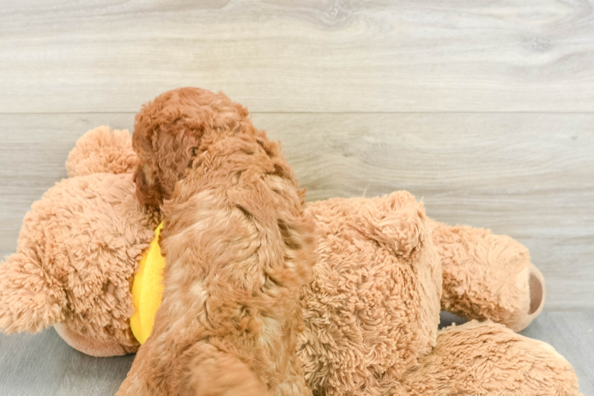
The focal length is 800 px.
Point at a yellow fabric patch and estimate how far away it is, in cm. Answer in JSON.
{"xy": [148, 289], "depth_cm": 69.3}
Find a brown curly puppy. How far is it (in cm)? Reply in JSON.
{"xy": [216, 284], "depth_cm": 57.0}
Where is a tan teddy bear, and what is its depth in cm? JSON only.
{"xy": [342, 316], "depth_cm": 68.9}
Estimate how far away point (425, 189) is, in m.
0.821
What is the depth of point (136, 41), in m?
0.774
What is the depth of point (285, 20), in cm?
76.0
